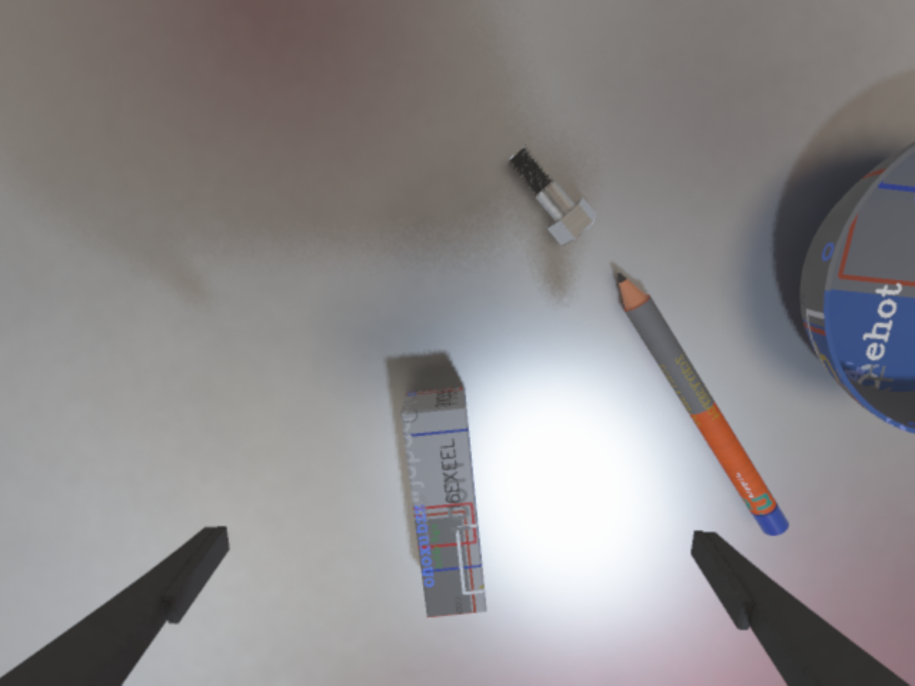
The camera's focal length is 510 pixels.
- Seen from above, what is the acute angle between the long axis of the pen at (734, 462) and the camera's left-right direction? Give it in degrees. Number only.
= 55
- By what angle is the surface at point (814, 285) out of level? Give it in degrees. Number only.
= 73
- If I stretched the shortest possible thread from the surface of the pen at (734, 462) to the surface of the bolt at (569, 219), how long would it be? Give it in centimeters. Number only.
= 1.9
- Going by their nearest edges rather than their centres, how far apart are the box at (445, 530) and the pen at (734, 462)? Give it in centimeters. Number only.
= 5.9
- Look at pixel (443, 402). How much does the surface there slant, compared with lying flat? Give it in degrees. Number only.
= 88
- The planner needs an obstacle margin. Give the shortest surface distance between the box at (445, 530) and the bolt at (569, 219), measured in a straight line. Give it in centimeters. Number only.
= 5.7
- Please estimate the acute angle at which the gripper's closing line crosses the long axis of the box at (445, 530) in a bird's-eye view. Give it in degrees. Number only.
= 84
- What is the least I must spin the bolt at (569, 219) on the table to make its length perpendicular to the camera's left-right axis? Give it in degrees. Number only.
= 39
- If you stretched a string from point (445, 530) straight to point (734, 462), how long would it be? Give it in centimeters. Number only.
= 10.1
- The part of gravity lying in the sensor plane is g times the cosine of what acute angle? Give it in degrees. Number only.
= 78
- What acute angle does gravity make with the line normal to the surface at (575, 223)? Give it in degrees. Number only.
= 1
